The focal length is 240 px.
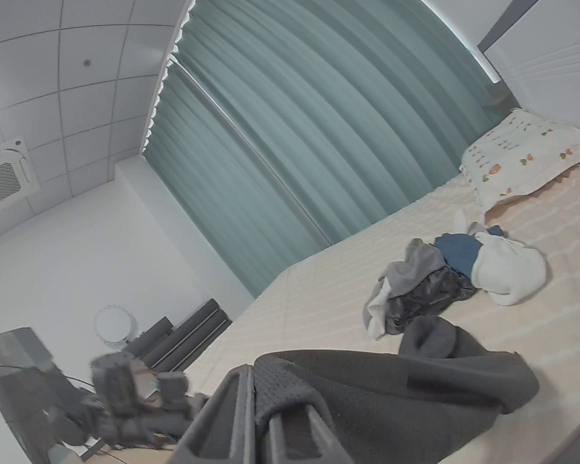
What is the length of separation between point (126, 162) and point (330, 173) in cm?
293.5

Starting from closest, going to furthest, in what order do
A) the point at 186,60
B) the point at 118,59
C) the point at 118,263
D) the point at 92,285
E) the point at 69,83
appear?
the point at 69,83, the point at 118,59, the point at 186,60, the point at 92,285, the point at 118,263

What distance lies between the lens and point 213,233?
10.248ft

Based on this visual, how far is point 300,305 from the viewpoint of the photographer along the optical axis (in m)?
1.146

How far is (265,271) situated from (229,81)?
7.033 ft

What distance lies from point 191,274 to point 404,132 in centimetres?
284.7

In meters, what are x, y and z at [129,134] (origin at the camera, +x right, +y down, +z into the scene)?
(-2.076, -1.338, 2.590)

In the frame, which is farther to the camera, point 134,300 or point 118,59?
point 134,300

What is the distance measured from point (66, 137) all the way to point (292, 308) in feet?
9.254

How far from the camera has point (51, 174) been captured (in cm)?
191.0

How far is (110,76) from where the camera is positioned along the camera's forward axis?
167.1cm

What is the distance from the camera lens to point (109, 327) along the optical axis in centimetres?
226.0

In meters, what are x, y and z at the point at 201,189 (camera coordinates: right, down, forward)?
(-1.090, -0.546, 2.816)

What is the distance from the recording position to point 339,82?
1534 millimetres

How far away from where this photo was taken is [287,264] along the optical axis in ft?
8.755

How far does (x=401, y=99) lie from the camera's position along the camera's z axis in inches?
55.42

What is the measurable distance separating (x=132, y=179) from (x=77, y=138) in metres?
1.022

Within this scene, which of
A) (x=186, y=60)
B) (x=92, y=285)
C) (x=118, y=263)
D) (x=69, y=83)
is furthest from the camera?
(x=118, y=263)

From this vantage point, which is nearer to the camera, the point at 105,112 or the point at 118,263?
the point at 105,112

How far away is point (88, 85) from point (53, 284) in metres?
2.354

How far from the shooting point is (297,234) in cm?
238.9

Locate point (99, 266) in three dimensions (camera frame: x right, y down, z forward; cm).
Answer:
(-245.8, 43.6, 245.9)
